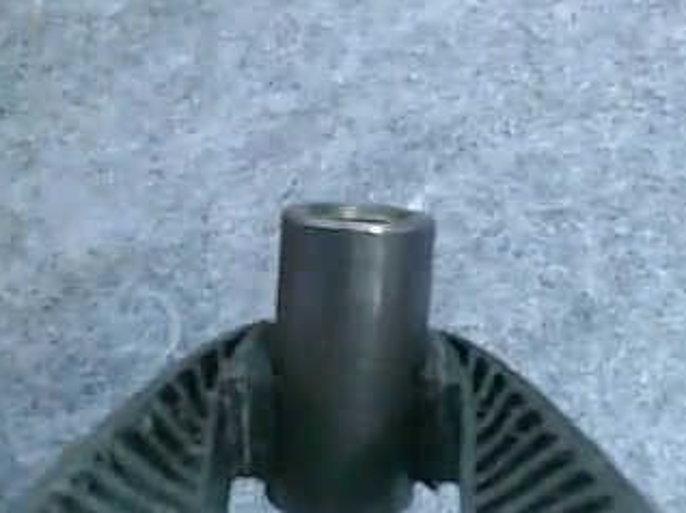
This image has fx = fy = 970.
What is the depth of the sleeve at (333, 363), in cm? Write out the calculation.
Real size ≈ 1.7 cm
Endpoints: (274, 359), (420, 369)
Apparent size = √((420 - 274)² + (369 - 359)²) = 146 px
Depth = focal length × real size / apparent size = 970 × 1.7 / 146 = 11.3 cm
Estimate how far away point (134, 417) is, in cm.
10.4
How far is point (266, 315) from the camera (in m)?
0.201
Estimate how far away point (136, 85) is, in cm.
22.0
